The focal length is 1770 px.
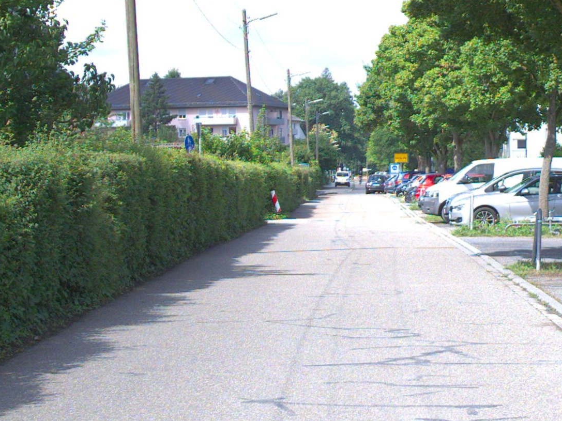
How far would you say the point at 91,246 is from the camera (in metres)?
18.6

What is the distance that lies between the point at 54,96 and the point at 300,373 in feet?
35.9

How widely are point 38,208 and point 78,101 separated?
711 cm

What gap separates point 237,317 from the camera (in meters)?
17.8

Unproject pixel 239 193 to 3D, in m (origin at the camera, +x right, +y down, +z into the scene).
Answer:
(-0.86, -0.34, 36.82)

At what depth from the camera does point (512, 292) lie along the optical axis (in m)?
21.2

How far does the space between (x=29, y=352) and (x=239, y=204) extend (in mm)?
22157

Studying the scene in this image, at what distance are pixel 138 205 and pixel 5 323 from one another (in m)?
6.85

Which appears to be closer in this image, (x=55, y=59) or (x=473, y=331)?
(x=473, y=331)

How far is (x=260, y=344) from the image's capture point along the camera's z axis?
15086 millimetres

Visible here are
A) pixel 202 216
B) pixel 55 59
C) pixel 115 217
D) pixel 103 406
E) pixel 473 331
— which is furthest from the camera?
pixel 202 216

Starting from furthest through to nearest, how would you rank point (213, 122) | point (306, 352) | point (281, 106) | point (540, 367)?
point (281, 106) → point (213, 122) → point (306, 352) → point (540, 367)

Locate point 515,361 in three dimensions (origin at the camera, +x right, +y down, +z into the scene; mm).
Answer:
(1837, 1178, 13816)

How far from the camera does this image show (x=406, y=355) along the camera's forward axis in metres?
14.2

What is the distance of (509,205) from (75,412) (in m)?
32.6

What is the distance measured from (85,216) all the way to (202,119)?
129 ft

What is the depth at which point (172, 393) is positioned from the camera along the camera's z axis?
11.9 meters

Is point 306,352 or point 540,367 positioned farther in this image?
point 306,352

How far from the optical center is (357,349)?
14.7 meters

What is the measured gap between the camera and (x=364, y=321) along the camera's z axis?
17.4 meters

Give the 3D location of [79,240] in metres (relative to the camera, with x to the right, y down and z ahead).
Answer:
(-2.03, 0.30, 17.97)

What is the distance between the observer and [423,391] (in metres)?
12.1

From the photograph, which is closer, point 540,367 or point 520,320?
point 540,367
